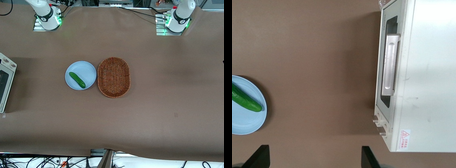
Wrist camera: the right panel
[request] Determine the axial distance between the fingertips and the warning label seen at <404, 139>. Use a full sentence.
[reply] The warning label seen at <404, 139> lies ahead of the gripper tips, along the gripper axis, by 8.0 in.
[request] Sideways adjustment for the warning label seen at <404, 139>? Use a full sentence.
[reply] With respect to the gripper tips, the lateral displacement of the warning label seen at <404, 139> is 7.5 in to the right.
